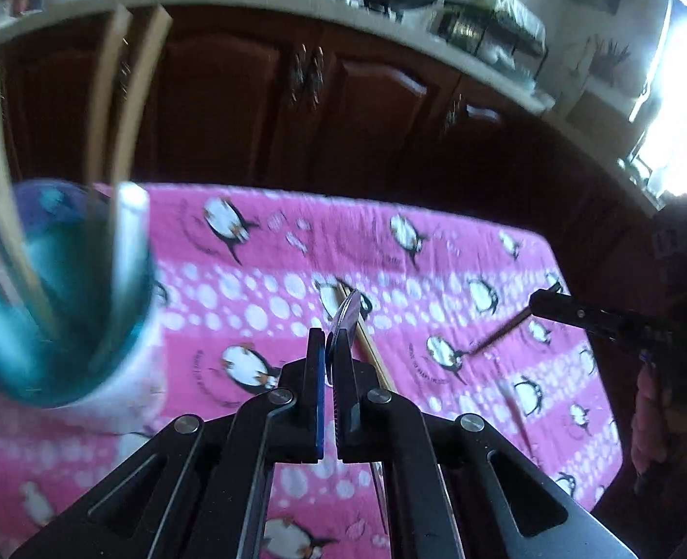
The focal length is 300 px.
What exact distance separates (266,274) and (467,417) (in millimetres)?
231

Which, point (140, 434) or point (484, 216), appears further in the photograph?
point (484, 216)

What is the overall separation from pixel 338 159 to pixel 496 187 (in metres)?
0.637

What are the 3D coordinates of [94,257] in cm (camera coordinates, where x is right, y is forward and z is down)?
(-14.0, 12.6, -1.1)

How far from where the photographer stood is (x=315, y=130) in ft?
2.187

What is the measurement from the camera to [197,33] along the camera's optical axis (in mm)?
392

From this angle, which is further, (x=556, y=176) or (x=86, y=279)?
(x=556, y=176)

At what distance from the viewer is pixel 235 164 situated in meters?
0.675

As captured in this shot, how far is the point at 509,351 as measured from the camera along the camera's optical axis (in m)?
0.321

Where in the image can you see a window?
(684, 110)

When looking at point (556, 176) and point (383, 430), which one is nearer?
point (383, 430)

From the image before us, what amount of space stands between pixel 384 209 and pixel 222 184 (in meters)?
0.552

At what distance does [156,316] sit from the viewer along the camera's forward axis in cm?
11.5

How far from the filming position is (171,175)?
63.4cm

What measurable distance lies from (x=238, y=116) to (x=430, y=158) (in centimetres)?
55.7

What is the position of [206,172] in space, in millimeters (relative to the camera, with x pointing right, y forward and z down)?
(-343, 665, -268)

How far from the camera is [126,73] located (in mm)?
391

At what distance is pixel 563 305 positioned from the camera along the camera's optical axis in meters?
0.157
